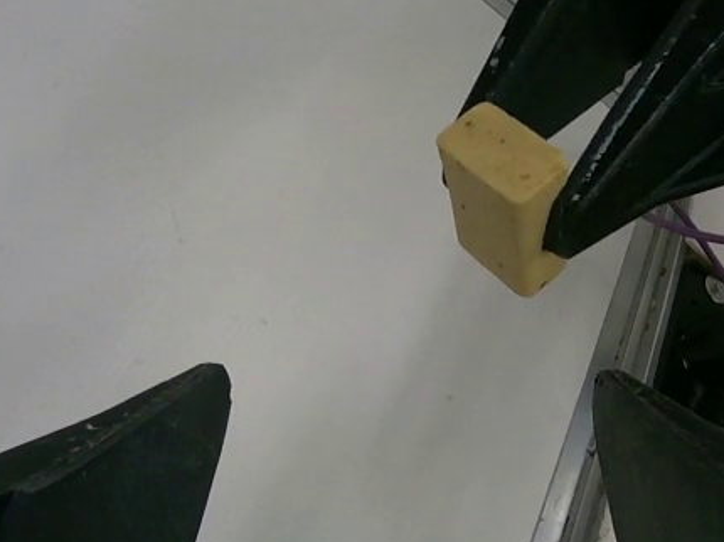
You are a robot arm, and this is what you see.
The tan eraser sits 10.9cm from the camera.
The actual length of the tan eraser is close to 3.6cm.
